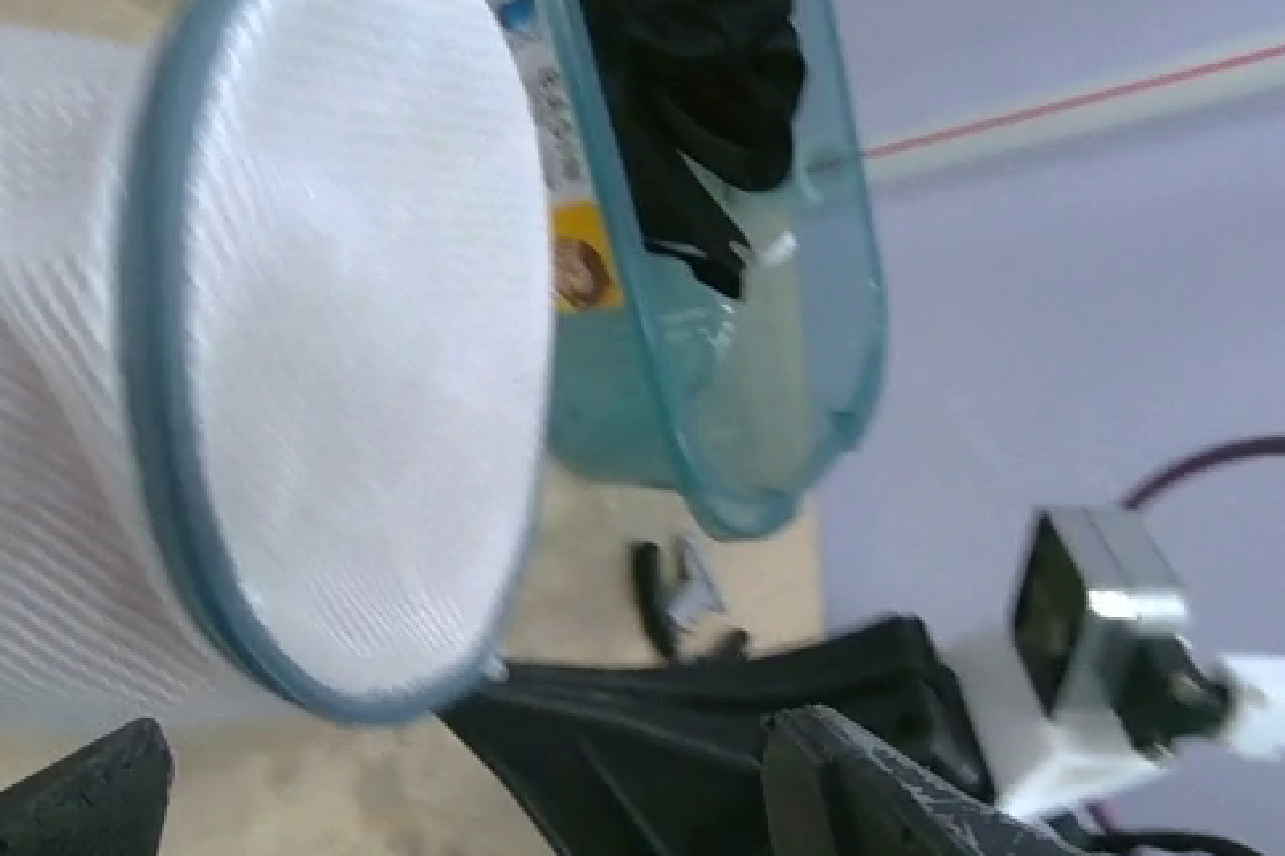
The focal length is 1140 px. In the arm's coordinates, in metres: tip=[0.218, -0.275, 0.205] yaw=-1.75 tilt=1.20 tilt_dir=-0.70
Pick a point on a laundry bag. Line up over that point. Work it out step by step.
Laundry bag: pixel (94, 303)
Spot straight below the gripper: (4, 708)
Gap right in the picture ≈ -0.027 m, ignoring height (the point only appears right of the landing spot because of the viewpoint)
Gap up in the picture ≈ 0.061 m
Picture right, in the arm's axes = (cos(yaw), sin(yaw)) = (cos(-1.75), sin(-1.75)) = (-0.178, -0.984)
Picture up, in the arm's axes = (-sin(yaw), cos(yaw)) = (0.984, -0.178)
Move = gap right * picture right + gap up * picture up = -0.027 * (-0.178, -0.984) + 0.061 * (0.984, -0.178) = (0.065, 0.016) m
Goal = tip + move = (0.218, -0.275) + (0.065, 0.016) = (0.283, -0.259) m
Length of the move = sqrt(0.065^2 + 0.016^2) = 0.067 m
Already lined up (within 0.02 m)? 0.067 >= 0.02, so no
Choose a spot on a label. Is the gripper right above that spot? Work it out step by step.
Label: pixel (586, 276)
Spot straight below the gripper: (4, 708)
Gap right in the picture ≈ 0.222 m
Gap up in the picture ≈ 0.154 m
Picture right, in the arm's axes = (cos(yaw), sin(yaw)) = (cos(-1.75), sin(-1.75)) = (-0.178, -0.984)
Picture up, in the arm's axes = (-sin(yaw), cos(yaw)) = (0.984, -0.178)
Move = gap right * picture right + gap up * picture up = 0.222 * (-0.178, -0.984) + 0.154 * (0.984, -0.178) = (0.112, -0.246) m
Goal = tip + move = (0.218, -0.275) + (0.112, -0.246) = (0.330, -0.521) m
Length of the move = sqrt(0.112^2 + (-0.246)^2) = 0.270 m
Lined up (within 0.02 m)? 0.270 >= 0.02, so no
